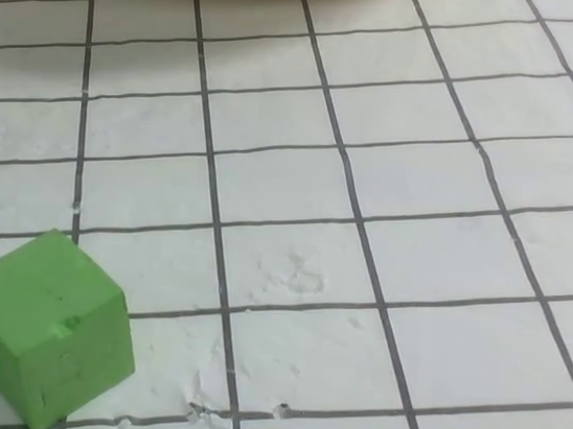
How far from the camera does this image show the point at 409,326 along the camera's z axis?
11.37 inches

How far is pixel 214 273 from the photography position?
302 millimetres

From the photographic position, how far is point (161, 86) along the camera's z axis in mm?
379

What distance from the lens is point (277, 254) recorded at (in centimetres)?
31.0

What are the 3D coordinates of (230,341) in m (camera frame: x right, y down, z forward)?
(-0.016, 0.038, 0.281)

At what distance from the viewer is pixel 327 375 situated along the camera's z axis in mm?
273

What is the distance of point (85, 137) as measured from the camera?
1.157 ft

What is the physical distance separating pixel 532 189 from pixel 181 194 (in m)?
0.120

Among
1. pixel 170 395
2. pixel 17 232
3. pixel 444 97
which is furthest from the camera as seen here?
pixel 444 97

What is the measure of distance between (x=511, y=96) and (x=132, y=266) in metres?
0.167

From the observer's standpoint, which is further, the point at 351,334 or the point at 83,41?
the point at 83,41

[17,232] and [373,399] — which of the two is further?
[17,232]

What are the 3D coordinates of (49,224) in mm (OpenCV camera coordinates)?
(-80, 3, 316)

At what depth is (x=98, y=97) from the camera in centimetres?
37.3

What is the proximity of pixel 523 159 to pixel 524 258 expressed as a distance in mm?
51

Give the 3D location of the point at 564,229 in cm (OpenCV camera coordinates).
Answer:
(8.9, 0.5, 32.5)

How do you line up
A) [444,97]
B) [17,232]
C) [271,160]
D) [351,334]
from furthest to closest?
[444,97]
[271,160]
[17,232]
[351,334]

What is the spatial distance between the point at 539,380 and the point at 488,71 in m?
0.157

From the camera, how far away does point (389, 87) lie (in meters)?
0.384

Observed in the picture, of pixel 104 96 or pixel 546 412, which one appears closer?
pixel 546 412

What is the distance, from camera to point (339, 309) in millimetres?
293

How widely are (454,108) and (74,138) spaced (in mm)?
144
